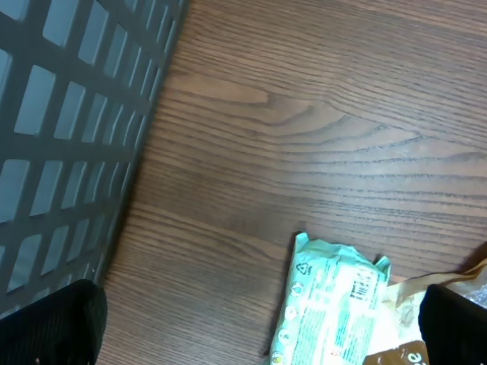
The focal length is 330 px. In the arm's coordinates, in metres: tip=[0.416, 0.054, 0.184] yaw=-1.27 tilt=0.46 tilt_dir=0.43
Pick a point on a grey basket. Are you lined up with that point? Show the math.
Grey basket: pixel (50, 66)
Spot straight below the gripper: (270, 223)
Error right in the picture ≈ -0.084 m
Error up in the picture ≈ 0.080 m
Picture right, in the arm's axes = (cos(yaw), sin(yaw)) = (cos(-1.27), sin(-1.27)) = (0.296, -0.955)
Picture up, in the arm's axes = (-sin(yaw), cos(yaw)) = (0.955, 0.296)
Move = error right * picture right + error up * picture up = -0.084 * (0.296, -0.955) + 0.080 * (0.955, 0.296) = (0.052, 0.104) m
New position = tip + move = (0.416, 0.054) + (0.052, 0.104) = (0.468, 0.158) m
Length of the move = sqrt(0.052^2 + 0.104^2) = 0.116 m
Lined up (within 0.02 m)? 0.116 >= 0.02, so no
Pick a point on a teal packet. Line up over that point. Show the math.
Teal packet: pixel (336, 284)
Spot straight below the gripper: (270, 223)
Error right in the picture ≈ 0.052 m
Error up in the picture ≈ -0.045 m
Picture right, in the arm's axes = (cos(yaw), sin(yaw)) = (cos(-1.27), sin(-1.27)) = (0.296, -0.955)
Picture up, in the arm's axes = (-sin(yaw), cos(yaw)) = (0.955, 0.296)
Move = error right * picture right + error up * picture up = 0.052 * (0.296, -0.955) + (-0.045) * (0.955, 0.296) = (-0.028, -0.063) m
New position = tip + move = (0.416, 0.054) + (-0.028, -0.063) = (0.388, -0.009) m
Length of the move = sqrt((-0.028)^2 + (-0.063)^2) = 0.069 m
Lined up before the move (within 0.02 m)? 0.069 >= 0.02, so no
